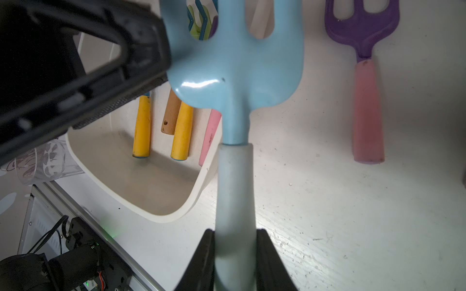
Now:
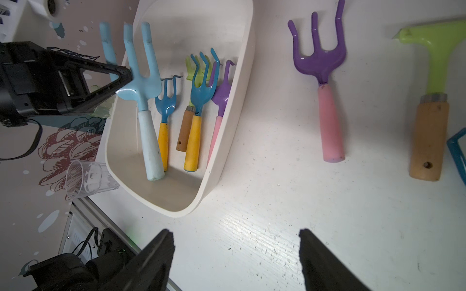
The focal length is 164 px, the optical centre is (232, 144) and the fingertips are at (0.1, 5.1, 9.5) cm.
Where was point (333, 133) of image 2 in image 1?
[373, 127]
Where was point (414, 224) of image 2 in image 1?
[458, 245]
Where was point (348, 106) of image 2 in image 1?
[392, 92]
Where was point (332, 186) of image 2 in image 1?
[358, 192]
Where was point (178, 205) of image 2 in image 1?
[164, 206]
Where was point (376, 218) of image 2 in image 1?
[411, 234]
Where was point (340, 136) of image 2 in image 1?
[380, 132]
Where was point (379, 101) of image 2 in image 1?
[436, 88]
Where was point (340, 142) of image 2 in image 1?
[379, 139]
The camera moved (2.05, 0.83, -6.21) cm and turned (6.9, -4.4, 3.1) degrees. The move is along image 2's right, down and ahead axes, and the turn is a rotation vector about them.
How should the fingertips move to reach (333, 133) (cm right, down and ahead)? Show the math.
Same point in image 1: (373, 127)
Lens distortion: small
Corrected for the turn = (373, 127) rotated by (-6.9, 4.4, -3.1) degrees = (394, 138)
Disparity in x = 394 - 333 = 61 px
Pixels from centre = 394 - 232 = 162 px
Depth = (focal length * move right - pixels from centre * move ahead) / disparity = (164 * 2.05 - 162 * (-6.21)) / 61 = (336.2 - (-1006.02)) / 61 = 1342.22 / 61 = 22.0 cm
Right of the camera = (x - centre x) * depth / focal length = (333 - 232) * 22.0 / 164 = 13.5 cm
Down from the camera = (y - centre y) * depth / focal length = (133 - 144) * 22.0 / 164 = -1.5 cm
Offset = (right, down, depth) - fingertips = (13.5, -1.5, 22.0) - (0.1, 5.1, 9.5) = (13.4, -6.6, 12.5) cm
If I closed now, would that point be between the fingertips? no
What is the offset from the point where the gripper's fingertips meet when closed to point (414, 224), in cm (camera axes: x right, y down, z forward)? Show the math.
Same point in image 1: (458, 245)
Lens distortion: small
Corrected for the turn = (458, 245) rotated by (-6.9, 4.4, -3.1) degrees = (531, 275)
Disparity in x = 531 - 414 = 117 px
Pixels from centre = 531 - 232 = 299 px
Depth = (focal length * move right - pixels from centre * move ahead) / disparity = (164 * 2.05 - 299 * (-6.21)) / 117 = (336.2 - (-1856.79)) / 117 = 2192.99 / 117 = 18.7 cm
Right of the camera ~ 20.9 cm
Down from the camera ~ 8.6 cm
Offset = (right, down, depth) - fingertips = (20.9, 8.6, 18.7) - (0.1, 5.1, 9.5) = (20.8, 3.5, 9.2) cm
If I closed now, would that point be between the fingertips? no
